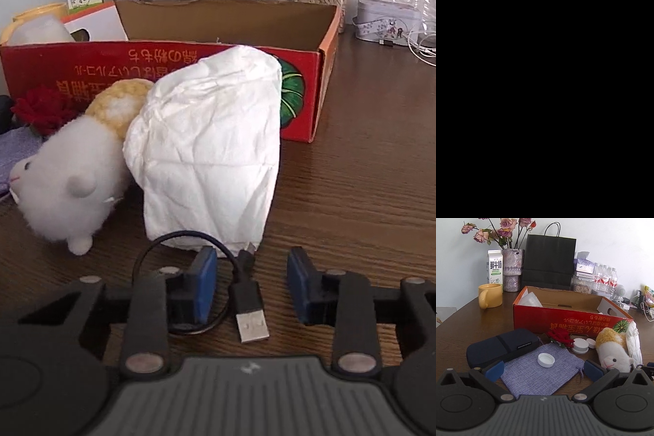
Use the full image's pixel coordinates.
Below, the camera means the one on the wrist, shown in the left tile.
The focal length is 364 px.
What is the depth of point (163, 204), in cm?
17.5
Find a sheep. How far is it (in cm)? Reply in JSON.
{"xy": [72, 180], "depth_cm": 15.6}
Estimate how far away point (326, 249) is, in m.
0.18
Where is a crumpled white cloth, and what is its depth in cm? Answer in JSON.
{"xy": [212, 151], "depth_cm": 17.9}
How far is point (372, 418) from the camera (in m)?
0.04
